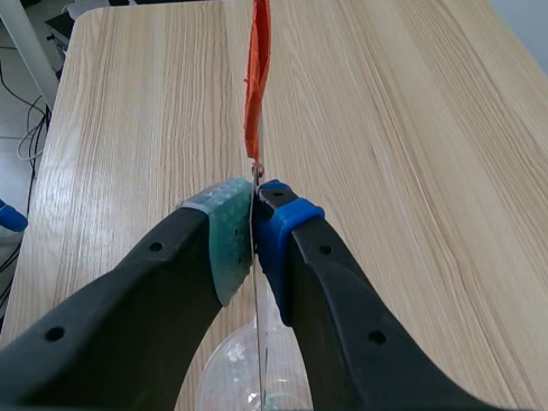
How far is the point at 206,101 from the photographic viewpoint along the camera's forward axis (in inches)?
20.36

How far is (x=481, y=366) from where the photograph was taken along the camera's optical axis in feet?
1.111

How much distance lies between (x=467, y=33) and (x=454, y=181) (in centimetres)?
28.3

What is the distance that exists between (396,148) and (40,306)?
37.2 cm

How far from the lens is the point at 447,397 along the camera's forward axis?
5.6 centimetres

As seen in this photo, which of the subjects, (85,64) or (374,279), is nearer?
(374,279)

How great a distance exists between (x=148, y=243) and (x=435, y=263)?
34.9 cm

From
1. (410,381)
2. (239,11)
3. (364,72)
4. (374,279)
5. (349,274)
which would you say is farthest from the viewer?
(239,11)

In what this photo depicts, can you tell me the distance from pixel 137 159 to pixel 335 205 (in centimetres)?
21.3

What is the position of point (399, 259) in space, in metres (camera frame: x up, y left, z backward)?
(-0.049, -0.114, -0.395)

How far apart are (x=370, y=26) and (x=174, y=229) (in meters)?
0.593

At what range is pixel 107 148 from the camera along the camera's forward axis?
1.562ft

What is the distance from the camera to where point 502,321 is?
360 millimetres

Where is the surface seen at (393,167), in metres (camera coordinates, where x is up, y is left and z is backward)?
(0.040, -0.127, -0.457)

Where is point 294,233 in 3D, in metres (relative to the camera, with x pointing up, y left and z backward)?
(-0.006, -0.004, -0.096)

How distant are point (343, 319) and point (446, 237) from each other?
37.0 centimetres

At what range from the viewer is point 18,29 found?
72.7cm

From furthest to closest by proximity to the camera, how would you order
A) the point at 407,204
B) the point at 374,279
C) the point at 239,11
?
the point at 239,11, the point at 407,204, the point at 374,279

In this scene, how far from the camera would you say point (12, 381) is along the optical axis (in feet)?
0.189

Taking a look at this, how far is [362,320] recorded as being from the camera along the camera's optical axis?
0.228ft

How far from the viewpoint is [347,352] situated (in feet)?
0.209

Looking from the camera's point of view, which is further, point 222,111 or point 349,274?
point 222,111
